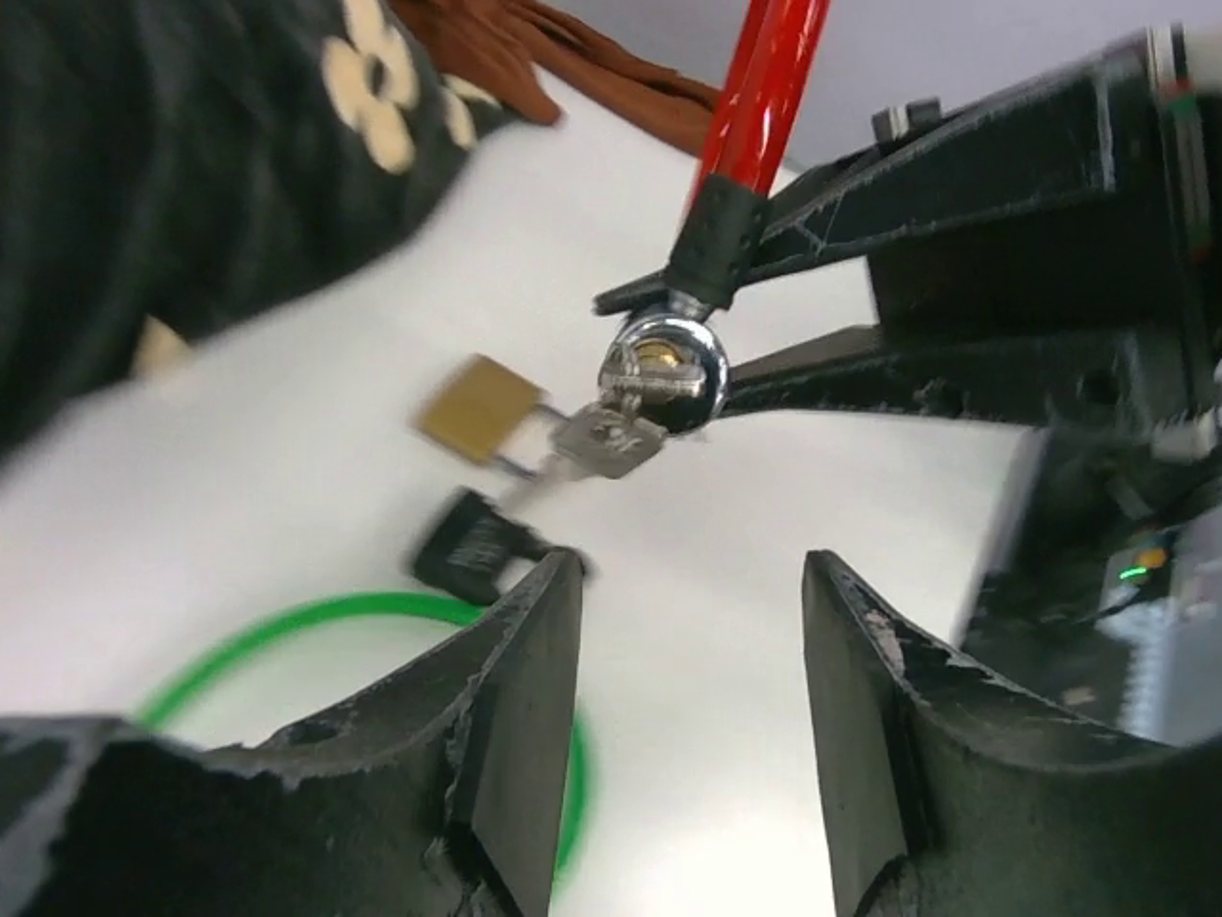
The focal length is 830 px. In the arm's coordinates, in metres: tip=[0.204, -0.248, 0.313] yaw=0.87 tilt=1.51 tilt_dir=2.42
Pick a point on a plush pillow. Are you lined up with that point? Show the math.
Plush pillow: pixel (157, 157)
Going straight down, the gripper lands at: (534, 863)
Gap right in the image ~ -0.229 m
Gap up in the image ~ 0.287 m
Image right, in the arm's axes = (cos(yaw), sin(yaw)) = (cos(0.87), sin(0.87)) = (0.645, 0.764)
Image up, in the arm's axes = (-sin(yaw), cos(yaw)) = (-0.764, 0.645)
Move = gap right * image right + gap up * image up = -0.229 * (0.645, 0.764) + 0.287 * (-0.764, 0.645) = (-0.367, 0.010) m
Target = tip + move = (0.204, -0.248) + (-0.367, 0.010) = (-0.163, -0.238) m
Distance to move = sqrt((-0.367)**2 + 0.010**2) = 0.367 m
Lined up (within 0.02 m)? 0.367 >= 0.02, so no
